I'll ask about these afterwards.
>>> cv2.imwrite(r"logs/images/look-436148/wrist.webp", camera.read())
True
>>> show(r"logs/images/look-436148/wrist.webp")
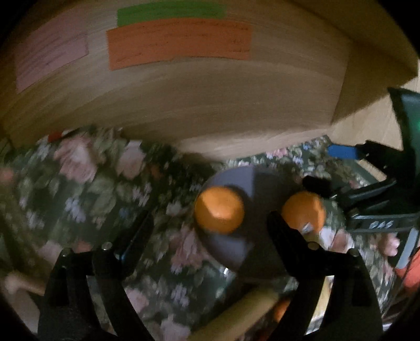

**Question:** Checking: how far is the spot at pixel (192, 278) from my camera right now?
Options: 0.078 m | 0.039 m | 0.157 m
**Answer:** 0.157 m

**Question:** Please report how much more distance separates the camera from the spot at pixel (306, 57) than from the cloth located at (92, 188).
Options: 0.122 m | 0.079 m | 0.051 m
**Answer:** 0.079 m

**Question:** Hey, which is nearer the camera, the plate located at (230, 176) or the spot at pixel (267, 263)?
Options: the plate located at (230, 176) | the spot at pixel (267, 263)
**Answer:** the spot at pixel (267, 263)

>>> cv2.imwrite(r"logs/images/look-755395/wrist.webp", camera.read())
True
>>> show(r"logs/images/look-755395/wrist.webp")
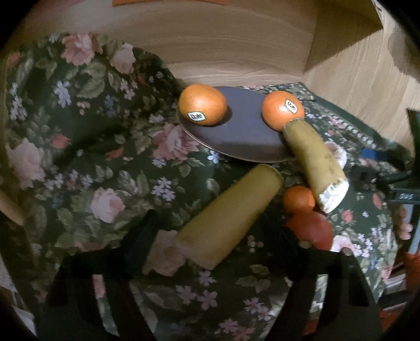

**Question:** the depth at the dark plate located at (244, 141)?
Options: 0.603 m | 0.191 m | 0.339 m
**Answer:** 0.191 m

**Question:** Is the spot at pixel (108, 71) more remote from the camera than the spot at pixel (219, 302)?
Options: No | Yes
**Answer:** Yes

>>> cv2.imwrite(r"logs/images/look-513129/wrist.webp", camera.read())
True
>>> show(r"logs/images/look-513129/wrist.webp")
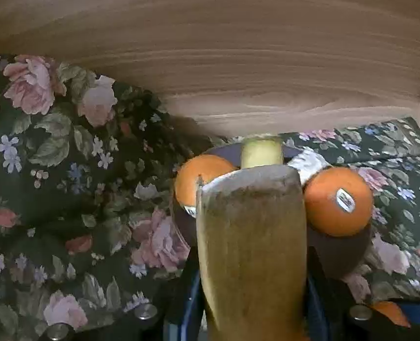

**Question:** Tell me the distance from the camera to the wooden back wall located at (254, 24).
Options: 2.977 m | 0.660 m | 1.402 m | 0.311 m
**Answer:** 0.311 m

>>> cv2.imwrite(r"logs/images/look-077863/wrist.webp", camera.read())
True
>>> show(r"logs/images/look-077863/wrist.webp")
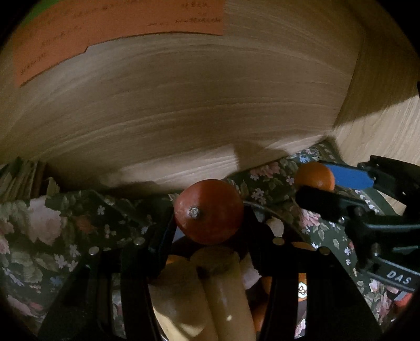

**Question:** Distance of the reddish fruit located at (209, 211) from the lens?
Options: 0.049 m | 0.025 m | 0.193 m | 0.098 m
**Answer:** 0.098 m

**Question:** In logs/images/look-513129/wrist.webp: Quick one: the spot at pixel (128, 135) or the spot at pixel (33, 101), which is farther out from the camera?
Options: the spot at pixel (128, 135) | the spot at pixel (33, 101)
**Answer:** the spot at pixel (128, 135)

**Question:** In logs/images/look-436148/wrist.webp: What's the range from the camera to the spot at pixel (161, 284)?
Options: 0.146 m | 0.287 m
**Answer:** 0.146 m

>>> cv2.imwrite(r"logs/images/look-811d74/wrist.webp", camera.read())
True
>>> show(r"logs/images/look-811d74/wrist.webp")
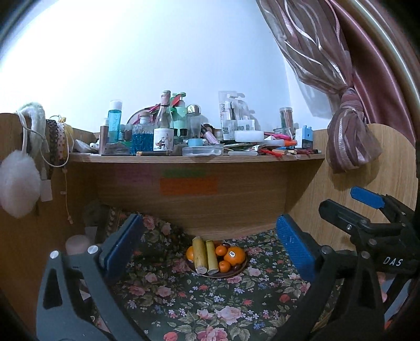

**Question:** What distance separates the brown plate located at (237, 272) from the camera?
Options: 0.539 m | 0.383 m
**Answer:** 0.383 m

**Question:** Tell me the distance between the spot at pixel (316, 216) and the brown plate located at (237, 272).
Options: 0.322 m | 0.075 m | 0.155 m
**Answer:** 0.322 m

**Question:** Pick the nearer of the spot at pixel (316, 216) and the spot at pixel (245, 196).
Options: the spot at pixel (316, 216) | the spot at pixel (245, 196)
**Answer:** the spot at pixel (316, 216)

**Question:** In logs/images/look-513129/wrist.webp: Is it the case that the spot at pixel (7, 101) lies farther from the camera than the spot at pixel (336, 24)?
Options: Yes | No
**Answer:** No

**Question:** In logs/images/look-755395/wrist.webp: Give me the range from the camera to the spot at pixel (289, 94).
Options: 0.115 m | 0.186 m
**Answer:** 0.186 m

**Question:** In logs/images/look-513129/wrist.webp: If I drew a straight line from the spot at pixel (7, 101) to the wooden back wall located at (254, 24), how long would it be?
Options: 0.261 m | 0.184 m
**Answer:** 0.261 m

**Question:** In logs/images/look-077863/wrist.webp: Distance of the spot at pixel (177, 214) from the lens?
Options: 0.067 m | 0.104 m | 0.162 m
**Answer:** 0.104 m

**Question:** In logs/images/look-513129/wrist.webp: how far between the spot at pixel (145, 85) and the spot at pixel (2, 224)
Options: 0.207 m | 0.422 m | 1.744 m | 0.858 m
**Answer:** 0.207 m

